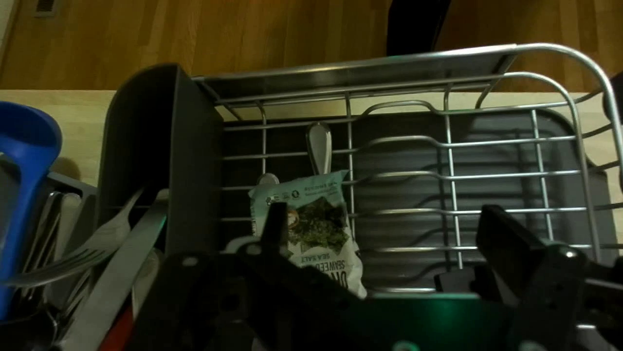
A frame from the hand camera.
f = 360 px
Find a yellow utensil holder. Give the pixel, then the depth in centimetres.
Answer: No yellow utensil holder in view, so I can't say.
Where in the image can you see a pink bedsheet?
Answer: There isn't a pink bedsheet in this view.
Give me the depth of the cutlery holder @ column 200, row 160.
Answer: In this image, the depth of the cutlery holder @ column 200, row 160 is roughly 29.6 cm.
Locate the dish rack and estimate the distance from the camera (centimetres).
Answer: column 486, row 171, 33.3 cm
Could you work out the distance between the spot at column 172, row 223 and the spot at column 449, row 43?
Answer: The spot at column 172, row 223 and the spot at column 449, row 43 are 137.2 cm apart.
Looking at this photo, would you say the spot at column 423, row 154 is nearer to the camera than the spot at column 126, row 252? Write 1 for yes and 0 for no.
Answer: 0
